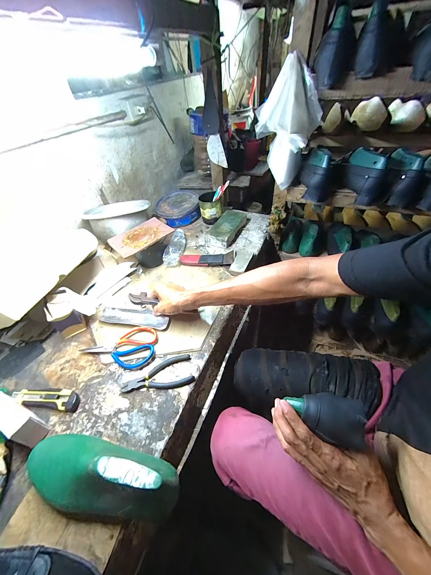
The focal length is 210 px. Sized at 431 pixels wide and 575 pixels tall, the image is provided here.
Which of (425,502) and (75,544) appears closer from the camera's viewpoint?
(425,502)

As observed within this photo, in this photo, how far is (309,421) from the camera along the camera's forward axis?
1.068 feet

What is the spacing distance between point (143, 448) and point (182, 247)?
22.67 inches

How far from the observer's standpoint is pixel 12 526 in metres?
0.328

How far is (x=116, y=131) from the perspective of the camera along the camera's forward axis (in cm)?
80.4

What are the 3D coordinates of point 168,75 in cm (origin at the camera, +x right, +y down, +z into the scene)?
(-22.3, -101.5, 102.9)

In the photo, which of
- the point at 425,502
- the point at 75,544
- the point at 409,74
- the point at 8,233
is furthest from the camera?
the point at 8,233

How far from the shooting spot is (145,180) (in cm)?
101.6

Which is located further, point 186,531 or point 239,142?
point 239,142

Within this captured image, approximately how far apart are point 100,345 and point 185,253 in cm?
38.6

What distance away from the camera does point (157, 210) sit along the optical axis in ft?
2.850

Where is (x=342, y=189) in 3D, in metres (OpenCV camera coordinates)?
(0.363, -0.280, 0.615)

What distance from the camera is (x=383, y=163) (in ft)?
1.697

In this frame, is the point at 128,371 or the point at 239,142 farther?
the point at 239,142

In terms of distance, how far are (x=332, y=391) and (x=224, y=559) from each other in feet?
1.998

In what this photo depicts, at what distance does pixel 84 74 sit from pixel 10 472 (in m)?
1.431

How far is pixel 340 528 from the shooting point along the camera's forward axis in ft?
1.064

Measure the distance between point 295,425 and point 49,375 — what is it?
0.536 m

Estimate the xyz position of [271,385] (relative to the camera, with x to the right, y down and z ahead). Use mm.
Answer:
(128, 225, 493)

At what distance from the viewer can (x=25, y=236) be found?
65.1 cm

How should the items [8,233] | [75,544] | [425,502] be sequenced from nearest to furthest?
[425,502], [75,544], [8,233]

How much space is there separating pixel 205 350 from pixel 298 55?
68.5 centimetres

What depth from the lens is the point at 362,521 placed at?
299 mm
